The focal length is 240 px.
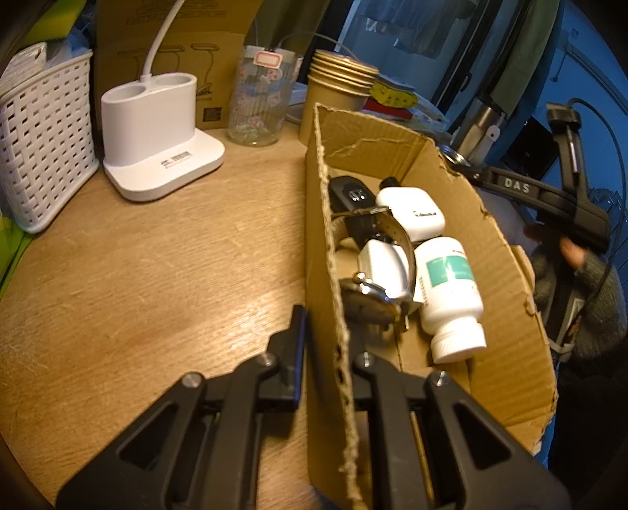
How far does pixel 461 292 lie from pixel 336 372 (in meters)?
0.094

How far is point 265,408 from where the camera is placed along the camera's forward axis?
0.221 ft

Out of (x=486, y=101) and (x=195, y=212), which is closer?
(x=195, y=212)

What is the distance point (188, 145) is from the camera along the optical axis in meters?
0.183

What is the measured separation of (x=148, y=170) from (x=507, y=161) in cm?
145.1

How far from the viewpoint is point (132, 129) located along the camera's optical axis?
0.129 metres

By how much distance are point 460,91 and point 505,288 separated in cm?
123.8

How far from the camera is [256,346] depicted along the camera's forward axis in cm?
11.6

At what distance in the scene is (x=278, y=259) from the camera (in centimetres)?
15.4

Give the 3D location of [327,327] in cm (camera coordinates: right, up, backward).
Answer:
(0.5, -2.6, -8.3)

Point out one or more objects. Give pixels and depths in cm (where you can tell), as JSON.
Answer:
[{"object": "glass jar", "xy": [261, 106]}, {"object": "black car key", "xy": [351, 196], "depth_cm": 18.2}, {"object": "cardboard box", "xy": [506, 298], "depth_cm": 11.5}, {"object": "wristwatch", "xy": [374, 303], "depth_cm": 10.8}, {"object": "white pill bottle", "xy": [451, 298], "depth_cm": 11.8}, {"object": "white basket", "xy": [35, 145]}]

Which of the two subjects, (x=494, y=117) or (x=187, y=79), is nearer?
(x=187, y=79)

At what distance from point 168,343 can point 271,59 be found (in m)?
0.225

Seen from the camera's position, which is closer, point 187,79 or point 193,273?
point 193,273

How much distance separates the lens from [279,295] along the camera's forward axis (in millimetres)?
138

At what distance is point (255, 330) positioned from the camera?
121 millimetres

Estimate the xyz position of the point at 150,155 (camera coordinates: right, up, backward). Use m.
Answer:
(-0.139, 0.084, -0.159)

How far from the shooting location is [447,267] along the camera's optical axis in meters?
0.130
